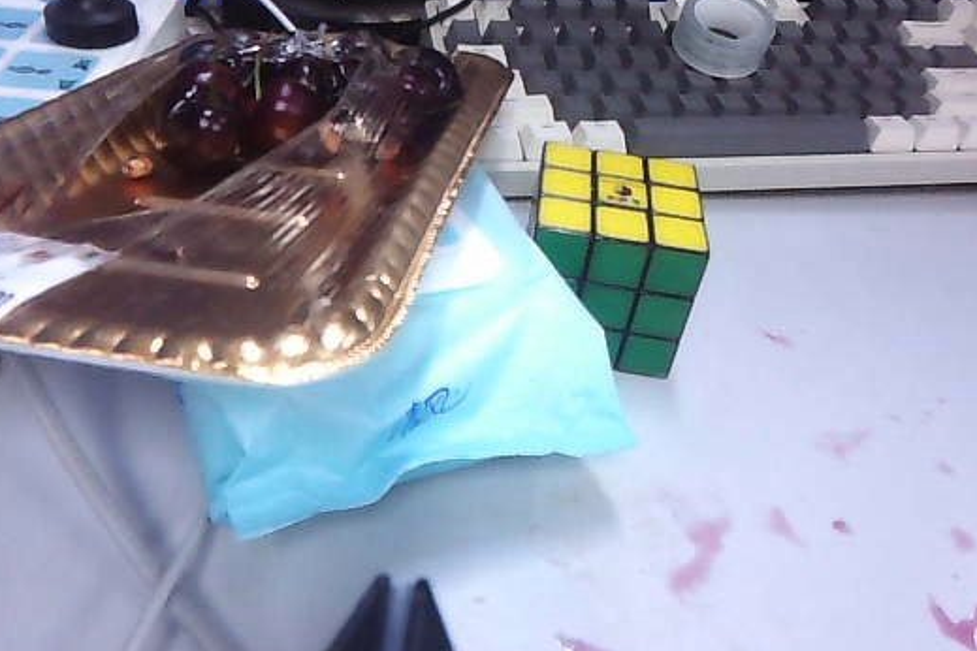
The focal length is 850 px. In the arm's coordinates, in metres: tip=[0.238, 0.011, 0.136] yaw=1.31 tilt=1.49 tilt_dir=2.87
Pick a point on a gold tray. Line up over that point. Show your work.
Gold tray: pixel (149, 238)
Where the gripper would land: below the image
Offset right in the image ≈ -0.064 m
Offset up in the image ≈ 0.101 m
Image right, in the arm's axes = (cos(yaw), sin(yaw)) = (cos(1.31), sin(1.31)) = (0.258, 0.966)
Image up, in the arm's axes = (-sin(yaw), cos(yaw)) = (-0.966, 0.258)
Move = offset right × image right + offset up × image up = -0.064 × (0.258, 0.966) + 0.101 × (-0.966, 0.258) = (-0.114, -0.036) m
New position = tip + move = (0.238, 0.011) + (-0.114, -0.036) = (0.124, -0.025) m
Length of the move = √((-0.114)² + (-0.036)²) = 0.120 m
Lined up before the move (within 0.02 m)? 0.120 ≥ 0.02, so no
